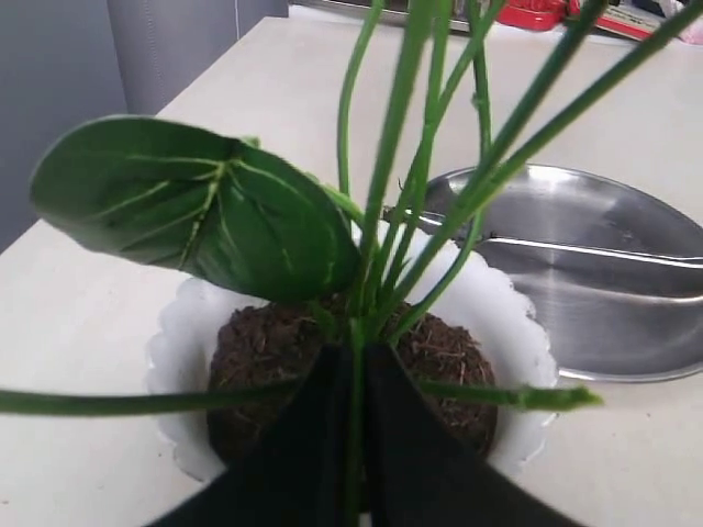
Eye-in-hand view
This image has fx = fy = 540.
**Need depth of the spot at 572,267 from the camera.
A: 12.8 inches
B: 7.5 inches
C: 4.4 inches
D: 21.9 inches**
A

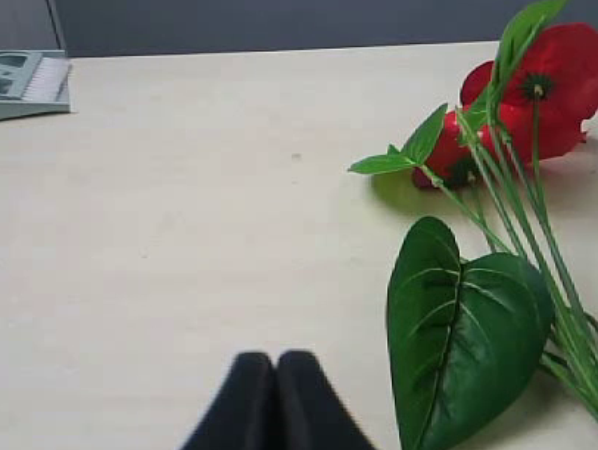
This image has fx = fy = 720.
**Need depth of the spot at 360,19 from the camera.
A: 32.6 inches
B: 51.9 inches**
A

